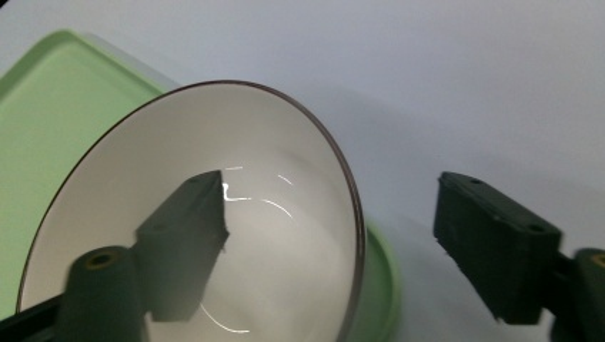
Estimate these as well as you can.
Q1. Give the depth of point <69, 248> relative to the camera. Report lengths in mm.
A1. Roughly 113 mm.

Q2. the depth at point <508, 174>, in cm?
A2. That's 13.3 cm.

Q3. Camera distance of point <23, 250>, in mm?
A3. Estimated at 200 mm.

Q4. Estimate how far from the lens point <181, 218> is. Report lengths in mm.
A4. Roughly 69 mm.

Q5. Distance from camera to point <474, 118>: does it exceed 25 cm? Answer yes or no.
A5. No.

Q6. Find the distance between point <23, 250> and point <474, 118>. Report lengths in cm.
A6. Somewhere around 27.9 cm.

